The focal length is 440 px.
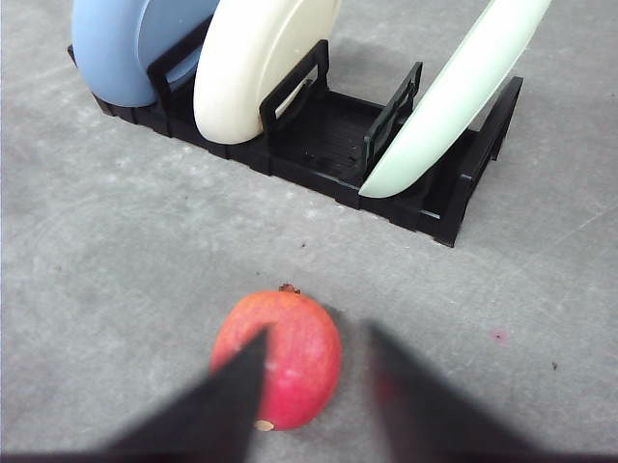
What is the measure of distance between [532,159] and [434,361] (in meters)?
0.213

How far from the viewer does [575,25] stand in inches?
20.01

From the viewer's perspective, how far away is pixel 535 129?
414 millimetres

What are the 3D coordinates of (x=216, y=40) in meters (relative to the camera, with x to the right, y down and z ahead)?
(-0.066, -0.125, 0.287)

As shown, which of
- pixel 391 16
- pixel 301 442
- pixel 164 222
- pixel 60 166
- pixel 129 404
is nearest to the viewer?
pixel 301 442

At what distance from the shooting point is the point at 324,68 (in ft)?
1.382

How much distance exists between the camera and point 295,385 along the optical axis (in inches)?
9.03

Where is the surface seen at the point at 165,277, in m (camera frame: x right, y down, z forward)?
(-0.122, 0.038, 0.351)

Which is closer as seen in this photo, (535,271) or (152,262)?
(535,271)

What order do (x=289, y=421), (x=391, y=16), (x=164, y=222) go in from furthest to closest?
(x=391, y=16) → (x=164, y=222) → (x=289, y=421)

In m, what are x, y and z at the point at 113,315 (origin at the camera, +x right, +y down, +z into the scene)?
(-0.155, 0.065, 0.334)

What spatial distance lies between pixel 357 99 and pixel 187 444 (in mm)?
404

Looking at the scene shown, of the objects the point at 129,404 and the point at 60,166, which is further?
the point at 60,166

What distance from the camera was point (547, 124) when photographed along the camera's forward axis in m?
0.417

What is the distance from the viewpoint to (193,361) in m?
0.308

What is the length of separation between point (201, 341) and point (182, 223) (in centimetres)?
11.5

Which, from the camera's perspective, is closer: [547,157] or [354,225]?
[354,225]

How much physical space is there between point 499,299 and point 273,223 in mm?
187

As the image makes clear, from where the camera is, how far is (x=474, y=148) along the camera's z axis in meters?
0.301

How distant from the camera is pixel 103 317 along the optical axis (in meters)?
0.334

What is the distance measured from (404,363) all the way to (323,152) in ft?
1.093

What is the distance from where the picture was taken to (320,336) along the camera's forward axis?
0.797 ft

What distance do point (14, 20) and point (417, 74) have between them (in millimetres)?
620
